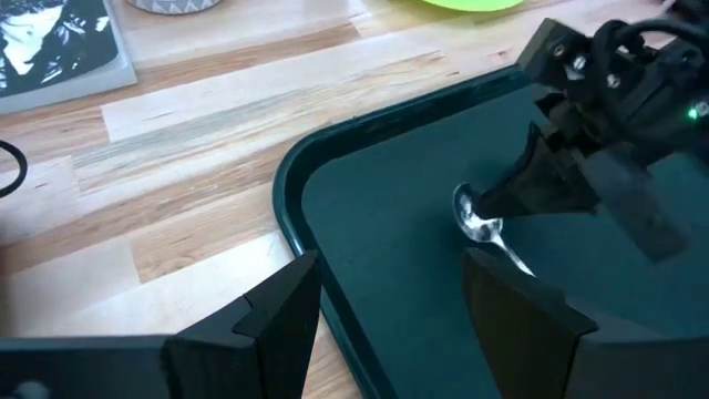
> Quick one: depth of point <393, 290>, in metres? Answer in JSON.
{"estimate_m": 0.277}
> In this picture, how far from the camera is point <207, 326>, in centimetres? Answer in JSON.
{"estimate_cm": 6.2}
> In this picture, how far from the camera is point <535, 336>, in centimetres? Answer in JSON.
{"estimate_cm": 6.9}
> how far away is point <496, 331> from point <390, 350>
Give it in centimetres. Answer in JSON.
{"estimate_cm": 18.9}
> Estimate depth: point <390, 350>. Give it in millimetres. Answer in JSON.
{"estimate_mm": 257}
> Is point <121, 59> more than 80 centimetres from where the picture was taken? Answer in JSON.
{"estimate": false}
